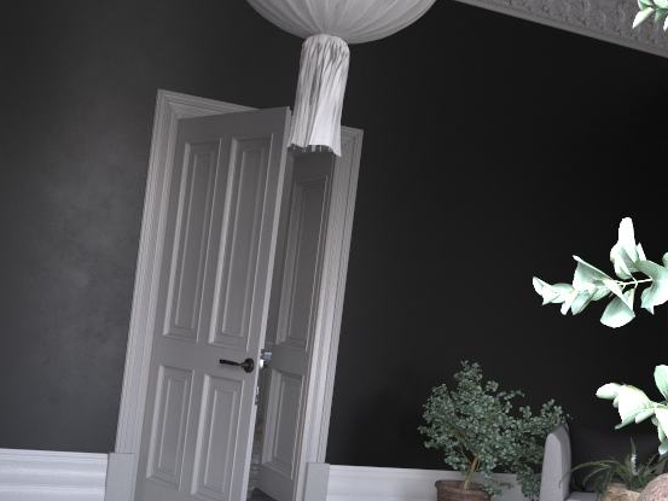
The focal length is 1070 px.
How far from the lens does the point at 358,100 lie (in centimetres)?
706

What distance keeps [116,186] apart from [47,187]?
1.32ft

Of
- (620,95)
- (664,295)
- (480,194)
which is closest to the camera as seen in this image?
(664,295)

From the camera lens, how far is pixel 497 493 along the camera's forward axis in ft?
20.9

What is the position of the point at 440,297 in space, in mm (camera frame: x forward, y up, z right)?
(7324, -324, 727)

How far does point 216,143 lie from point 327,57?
8.88 ft

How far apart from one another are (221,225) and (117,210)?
2.43 feet

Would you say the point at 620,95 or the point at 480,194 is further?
the point at 620,95

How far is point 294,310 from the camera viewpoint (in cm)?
739

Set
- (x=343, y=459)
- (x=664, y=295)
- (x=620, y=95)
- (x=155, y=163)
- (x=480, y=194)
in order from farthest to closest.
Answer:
(x=620, y=95), (x=480, y=194), (x=343, y=459), (x=155, y=163), (x=664, y=295)

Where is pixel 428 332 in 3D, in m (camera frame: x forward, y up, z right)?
(7.28, -0.56, 0.64)

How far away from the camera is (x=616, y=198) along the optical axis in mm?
7971

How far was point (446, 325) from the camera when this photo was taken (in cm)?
734

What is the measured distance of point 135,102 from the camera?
643 centimetres

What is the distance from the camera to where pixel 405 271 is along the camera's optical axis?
7.21 meters

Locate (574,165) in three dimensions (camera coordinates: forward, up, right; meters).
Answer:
(7.81, 0.61, 1.74)

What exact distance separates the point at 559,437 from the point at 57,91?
11.4 ft

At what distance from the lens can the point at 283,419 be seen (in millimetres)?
7310

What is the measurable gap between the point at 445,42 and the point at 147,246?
2.50 m

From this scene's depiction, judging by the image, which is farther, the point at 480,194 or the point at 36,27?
the point at 480,194

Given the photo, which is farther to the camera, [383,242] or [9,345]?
[383,242]

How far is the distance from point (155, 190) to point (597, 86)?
11.2 feet

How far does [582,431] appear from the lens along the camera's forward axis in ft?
20.5
